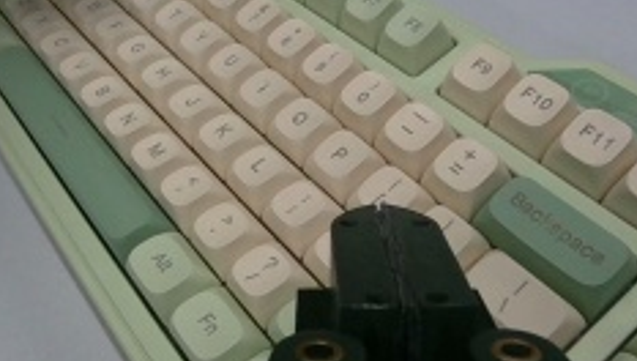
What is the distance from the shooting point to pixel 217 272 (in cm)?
15.3

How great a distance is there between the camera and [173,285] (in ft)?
0.493

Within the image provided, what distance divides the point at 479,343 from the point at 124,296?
111 mm

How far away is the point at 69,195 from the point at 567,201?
0.471 feet

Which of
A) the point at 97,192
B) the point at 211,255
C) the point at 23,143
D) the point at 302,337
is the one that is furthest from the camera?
the point at 23,143

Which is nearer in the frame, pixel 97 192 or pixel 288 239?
pixel 288 239

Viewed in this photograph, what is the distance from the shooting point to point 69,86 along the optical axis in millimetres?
209

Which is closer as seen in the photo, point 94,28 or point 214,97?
point 214,97

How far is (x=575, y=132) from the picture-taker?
5.86 inches

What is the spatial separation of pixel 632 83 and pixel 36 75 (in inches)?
7.65

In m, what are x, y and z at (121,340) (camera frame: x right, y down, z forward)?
(-0.050, 0.041, 0.150)

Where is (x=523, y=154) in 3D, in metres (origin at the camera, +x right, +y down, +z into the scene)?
(0.055, -0.007, 0.159)

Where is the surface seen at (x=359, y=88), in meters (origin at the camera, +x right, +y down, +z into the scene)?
(0.012, -0.026, 0.175)

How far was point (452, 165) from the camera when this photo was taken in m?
0.153

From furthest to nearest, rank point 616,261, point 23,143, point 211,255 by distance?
1. point 23,143
2. point 211,255
3. point 616,261

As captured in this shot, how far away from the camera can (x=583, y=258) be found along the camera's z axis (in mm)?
131

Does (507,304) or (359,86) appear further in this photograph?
(359,86)

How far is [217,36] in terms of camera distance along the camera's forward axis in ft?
0.676

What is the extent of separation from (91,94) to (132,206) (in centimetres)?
5.3

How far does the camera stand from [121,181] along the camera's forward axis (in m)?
0.176

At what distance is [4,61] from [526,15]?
0.656ft

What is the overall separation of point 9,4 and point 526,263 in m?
0.224

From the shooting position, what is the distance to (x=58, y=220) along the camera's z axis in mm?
179
